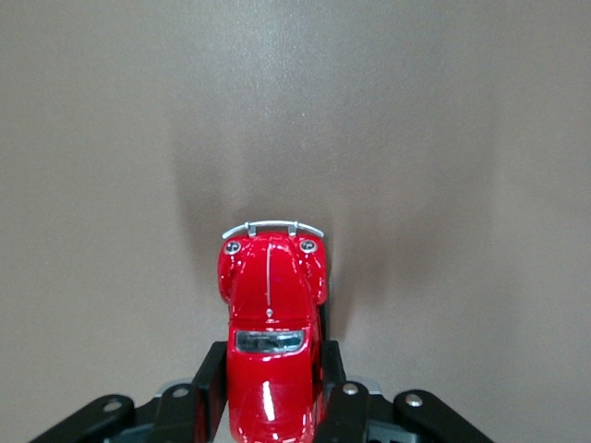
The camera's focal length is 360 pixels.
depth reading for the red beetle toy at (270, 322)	5.3 in
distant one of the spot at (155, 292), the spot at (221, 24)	the spot at (155, 292)
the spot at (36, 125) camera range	6.1 in
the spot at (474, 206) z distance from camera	5.8 in
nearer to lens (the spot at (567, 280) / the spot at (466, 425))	the spot at (466, 425)
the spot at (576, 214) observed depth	5.7 in
